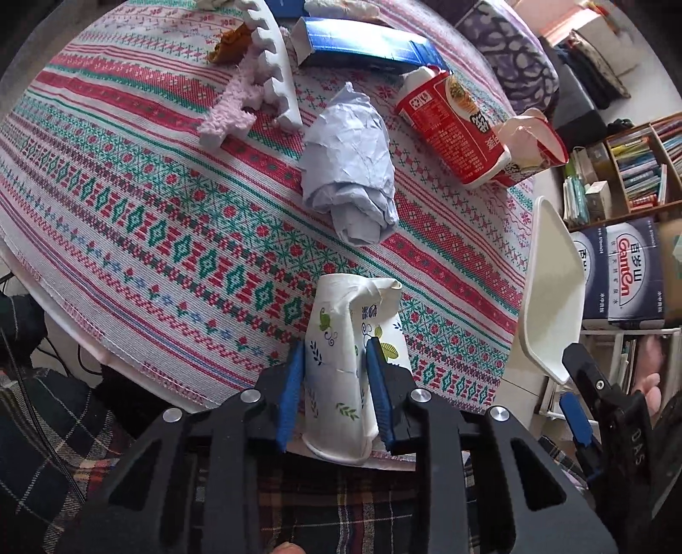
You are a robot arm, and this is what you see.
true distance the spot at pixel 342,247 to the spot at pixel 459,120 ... 14 cm
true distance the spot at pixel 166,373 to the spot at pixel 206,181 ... 11 cm
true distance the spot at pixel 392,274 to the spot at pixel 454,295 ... 6 cm
